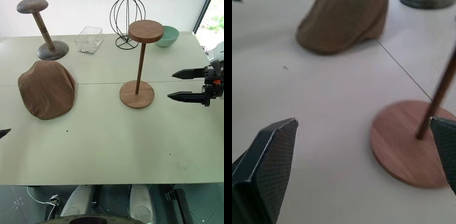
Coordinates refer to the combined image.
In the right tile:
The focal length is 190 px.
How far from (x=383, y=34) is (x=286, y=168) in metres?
0.473

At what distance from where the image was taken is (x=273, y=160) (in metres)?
0.068

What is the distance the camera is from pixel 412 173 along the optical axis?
0.245 meters

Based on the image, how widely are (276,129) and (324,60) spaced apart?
1.212ft

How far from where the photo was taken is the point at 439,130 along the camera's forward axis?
3.75 inches

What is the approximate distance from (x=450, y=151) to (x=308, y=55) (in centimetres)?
40.5

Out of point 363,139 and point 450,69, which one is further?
point 363,139

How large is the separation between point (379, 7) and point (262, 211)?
0.468 m

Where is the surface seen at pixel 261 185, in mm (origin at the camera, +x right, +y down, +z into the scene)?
(-26, 23, 60)

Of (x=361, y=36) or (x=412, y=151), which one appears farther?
(x=361, y=36)

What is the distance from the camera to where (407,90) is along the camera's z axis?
1.177ft

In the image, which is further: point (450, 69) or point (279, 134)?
point (450, 69)

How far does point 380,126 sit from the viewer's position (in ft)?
0.959

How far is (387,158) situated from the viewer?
0.257 m

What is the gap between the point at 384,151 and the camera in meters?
0.265

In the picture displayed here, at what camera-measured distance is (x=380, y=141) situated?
275mm

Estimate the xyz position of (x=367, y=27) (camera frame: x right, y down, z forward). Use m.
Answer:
(0.052, -0.192, 0.436)
